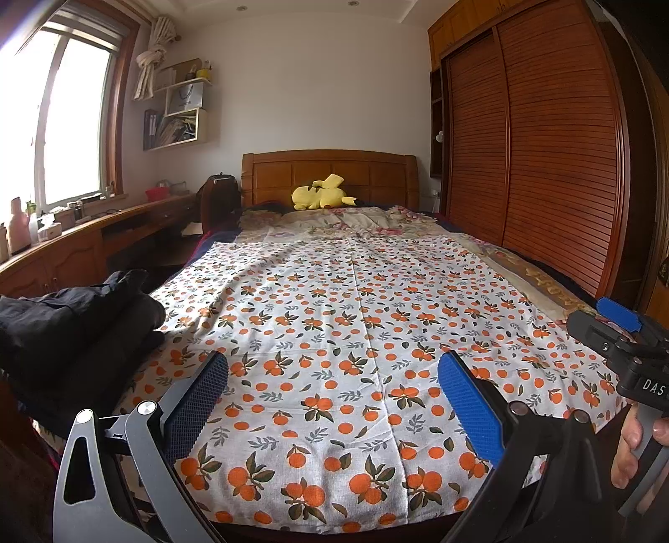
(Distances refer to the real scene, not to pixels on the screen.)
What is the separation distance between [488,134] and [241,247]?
5.043 ft

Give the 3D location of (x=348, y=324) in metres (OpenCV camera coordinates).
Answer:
(0.036, 0.100, 0.583)

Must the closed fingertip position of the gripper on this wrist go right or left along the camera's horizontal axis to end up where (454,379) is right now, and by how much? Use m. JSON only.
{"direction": "right", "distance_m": 0.051}

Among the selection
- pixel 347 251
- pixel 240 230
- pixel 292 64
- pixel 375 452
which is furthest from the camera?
pixel 292 64

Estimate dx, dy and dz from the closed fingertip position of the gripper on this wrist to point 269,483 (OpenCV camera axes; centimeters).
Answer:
(-7.3, 19.6, 8.8)

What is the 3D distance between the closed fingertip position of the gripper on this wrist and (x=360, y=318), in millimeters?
481

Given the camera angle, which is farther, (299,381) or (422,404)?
(299,381)

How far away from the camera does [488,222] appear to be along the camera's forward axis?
1.29 metres

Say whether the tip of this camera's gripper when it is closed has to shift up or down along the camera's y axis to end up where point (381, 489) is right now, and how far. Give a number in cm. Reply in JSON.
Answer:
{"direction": "down", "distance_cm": 20.1}

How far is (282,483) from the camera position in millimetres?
221

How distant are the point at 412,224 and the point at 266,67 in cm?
188.7

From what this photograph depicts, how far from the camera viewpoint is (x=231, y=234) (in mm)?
1353

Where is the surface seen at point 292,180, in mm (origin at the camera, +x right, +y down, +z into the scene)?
(-327, -813, 1965)

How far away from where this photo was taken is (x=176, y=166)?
1.89m

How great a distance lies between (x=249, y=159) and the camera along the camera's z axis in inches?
75.22

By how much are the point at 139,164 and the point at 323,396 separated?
7.538 feet

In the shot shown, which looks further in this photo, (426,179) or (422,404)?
(426,179)

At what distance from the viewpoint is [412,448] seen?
0.27 metres

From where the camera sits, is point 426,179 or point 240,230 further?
point 426,179

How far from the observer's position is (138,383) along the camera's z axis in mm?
334

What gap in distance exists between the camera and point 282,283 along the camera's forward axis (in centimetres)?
79.1

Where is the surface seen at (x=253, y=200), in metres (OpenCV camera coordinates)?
(-0.652, -0.659, 1.969)

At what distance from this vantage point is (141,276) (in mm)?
436

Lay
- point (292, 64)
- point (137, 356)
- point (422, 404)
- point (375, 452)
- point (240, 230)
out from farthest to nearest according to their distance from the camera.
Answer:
1. point (292, 64)
2. point (240, 230)
3. point (137, 356)
4. point (422, 404)
5. point (375, 452)

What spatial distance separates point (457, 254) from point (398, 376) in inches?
30.88

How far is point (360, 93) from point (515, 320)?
2.17 metres

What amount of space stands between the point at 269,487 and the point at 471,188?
5.843 ft
